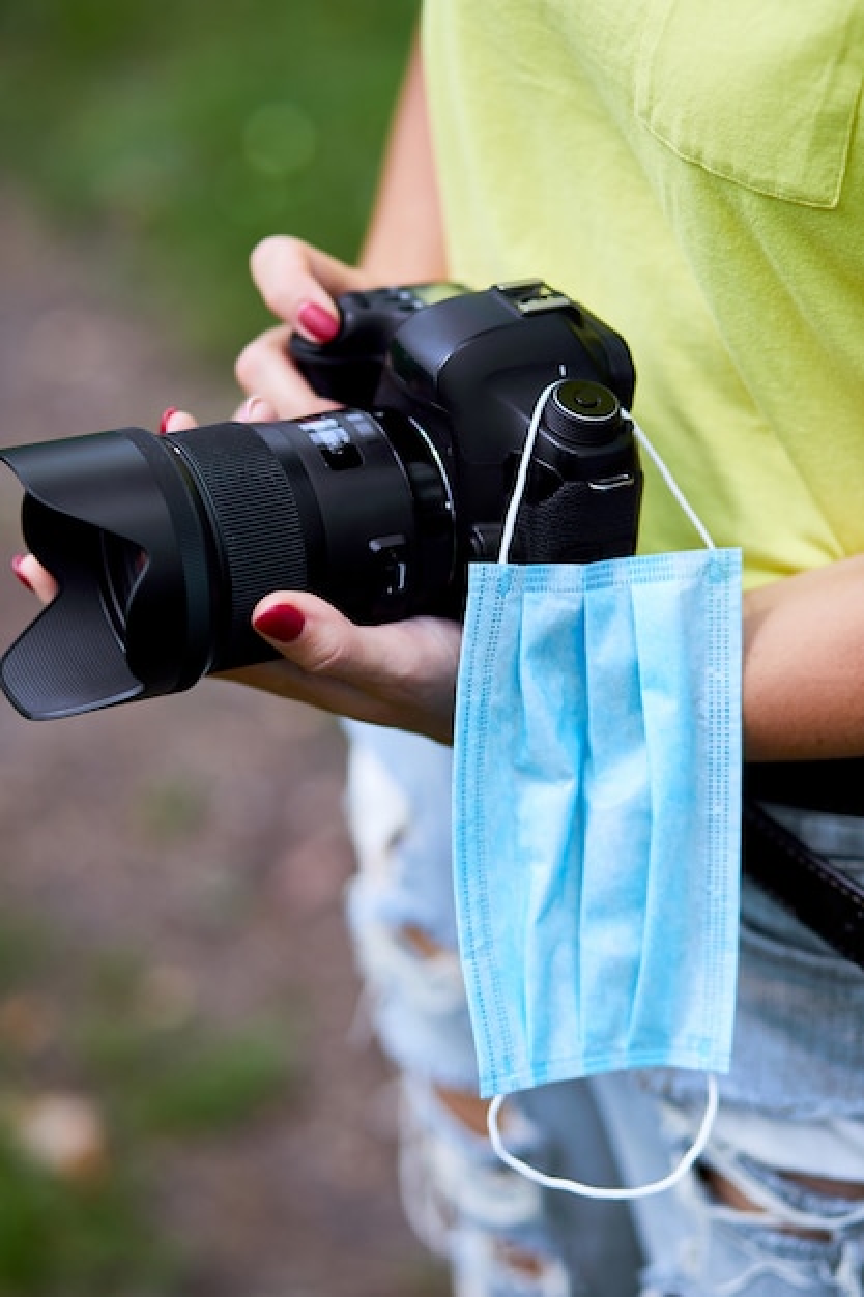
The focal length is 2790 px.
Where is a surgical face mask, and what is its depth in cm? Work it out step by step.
Location: (597, 815)
Edge pixels: (610, 1194), (641, 436)
Size in pixels = √((641 − 610)² + (1194 − 436)²) = 759 px
True size ≈ 25.4 cm
Depth = focal length × true size / size in pixels = 2790 × 25.4 / 759 = 93.4 cm
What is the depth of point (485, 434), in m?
0.94
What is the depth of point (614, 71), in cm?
89.8
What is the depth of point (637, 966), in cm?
94.9
